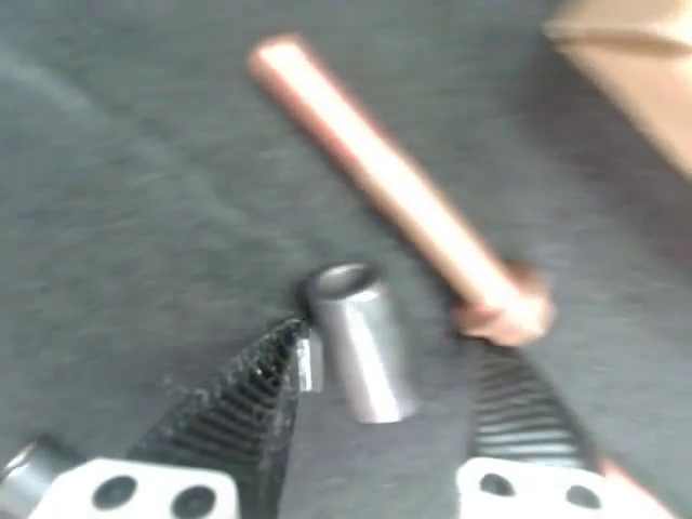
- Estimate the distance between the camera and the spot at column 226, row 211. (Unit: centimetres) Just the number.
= 11.5
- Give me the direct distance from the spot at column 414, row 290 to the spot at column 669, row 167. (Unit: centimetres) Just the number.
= 6.2
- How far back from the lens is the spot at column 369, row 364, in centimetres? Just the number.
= 11.8
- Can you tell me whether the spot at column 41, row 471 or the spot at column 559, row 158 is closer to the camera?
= spot at column 559, row 158
